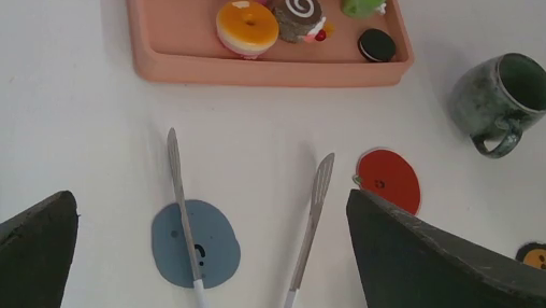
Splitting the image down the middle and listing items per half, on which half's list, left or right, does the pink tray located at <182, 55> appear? left
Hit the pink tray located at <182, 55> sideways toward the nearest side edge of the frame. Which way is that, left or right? left
